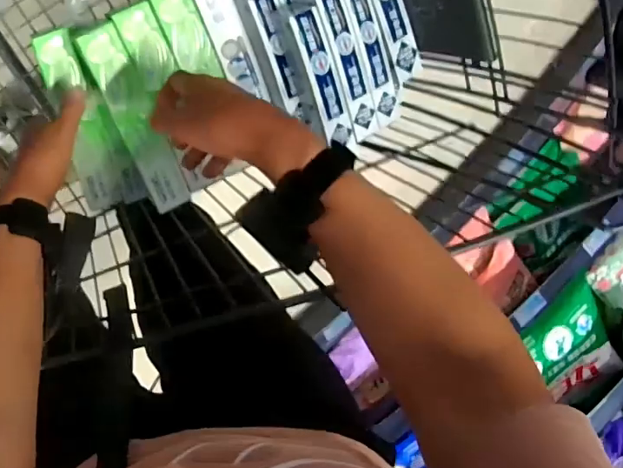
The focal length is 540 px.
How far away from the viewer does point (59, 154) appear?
44.1 cm

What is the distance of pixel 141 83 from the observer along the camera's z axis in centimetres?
52.8

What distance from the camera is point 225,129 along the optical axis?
372 millimetres

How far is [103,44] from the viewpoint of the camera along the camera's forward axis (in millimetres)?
494

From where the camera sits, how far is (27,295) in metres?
0.354

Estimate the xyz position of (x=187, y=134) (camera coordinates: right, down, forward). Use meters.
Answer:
(-0.093, -0.076, 0.398)

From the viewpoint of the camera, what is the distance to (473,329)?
1.020 feet

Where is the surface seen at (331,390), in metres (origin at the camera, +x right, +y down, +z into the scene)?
(0.030, 0.170, 0.584)

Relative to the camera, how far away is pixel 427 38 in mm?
572

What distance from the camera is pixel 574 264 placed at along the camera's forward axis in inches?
45.11

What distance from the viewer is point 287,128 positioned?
36.1cm
